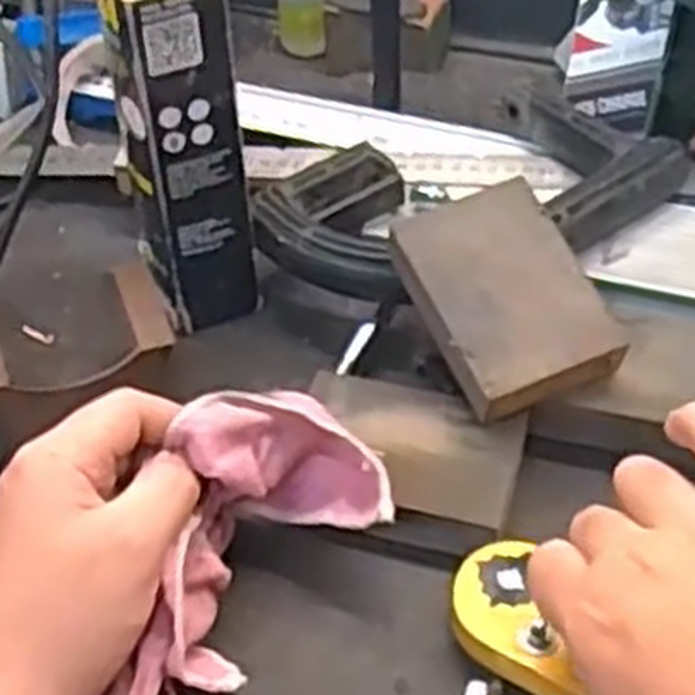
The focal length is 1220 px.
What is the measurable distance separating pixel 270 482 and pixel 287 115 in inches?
12.29

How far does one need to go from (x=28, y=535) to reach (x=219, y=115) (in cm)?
22.1

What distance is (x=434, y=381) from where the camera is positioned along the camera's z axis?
0.61 meters

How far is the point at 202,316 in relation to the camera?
642 millimetres

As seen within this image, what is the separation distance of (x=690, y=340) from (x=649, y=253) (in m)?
0.07

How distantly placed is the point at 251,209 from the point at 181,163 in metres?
0.06

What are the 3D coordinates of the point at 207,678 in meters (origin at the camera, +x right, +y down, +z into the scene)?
(-0.054, 0.128, 0.470)

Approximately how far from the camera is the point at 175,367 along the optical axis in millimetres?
628

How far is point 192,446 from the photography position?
1.637 ft

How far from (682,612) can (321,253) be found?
0.29 meters

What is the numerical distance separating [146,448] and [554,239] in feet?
0.70

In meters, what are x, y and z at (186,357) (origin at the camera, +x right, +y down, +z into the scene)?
(-0.084, 0.005, 0.634)

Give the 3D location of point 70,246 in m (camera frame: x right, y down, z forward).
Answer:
(-0.161, -0.059, 0.707)

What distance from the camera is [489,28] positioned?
2.673 feet

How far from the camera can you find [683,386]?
563 mm

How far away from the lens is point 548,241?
57.2 centimetres

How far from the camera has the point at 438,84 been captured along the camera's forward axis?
801 mm

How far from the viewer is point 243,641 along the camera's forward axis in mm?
506
